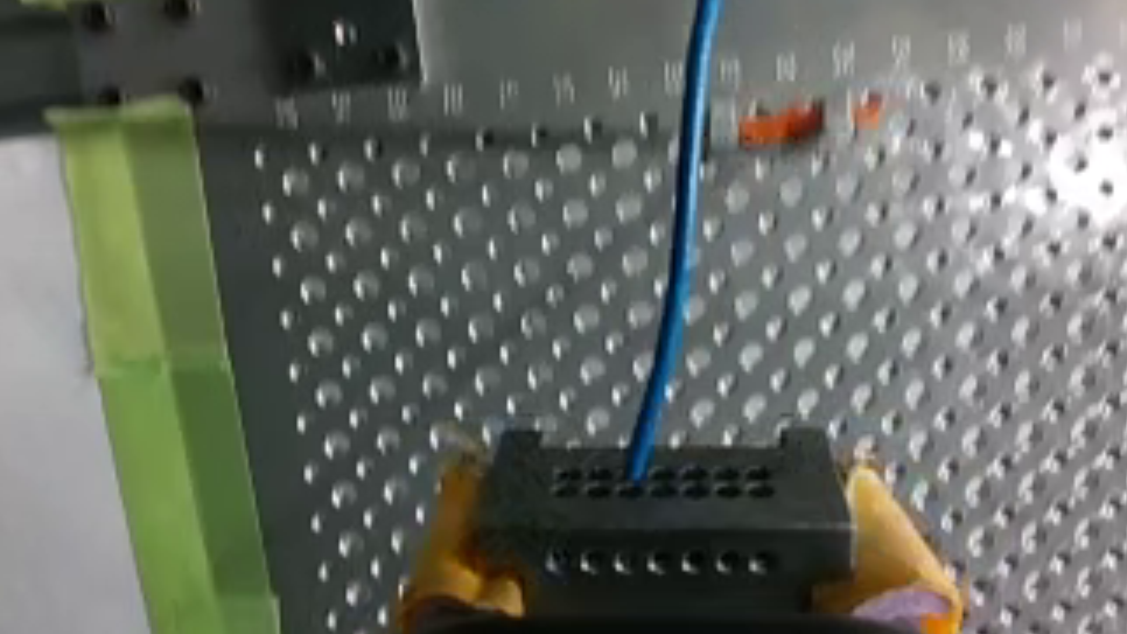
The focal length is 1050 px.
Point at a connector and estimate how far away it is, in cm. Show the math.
Position in the image: (663, 499)
Endpoints: (477, 521), (848, 521)
Size in the image = 848 - 477 = 371 px
Actual size ≈ 4.1 cm
Depth = focal length · actual size / size in the image = 1050 · 4.1 / 371 = 11.6 cm
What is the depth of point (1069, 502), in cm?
40.0
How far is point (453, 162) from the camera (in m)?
0.381
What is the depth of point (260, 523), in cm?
40.6
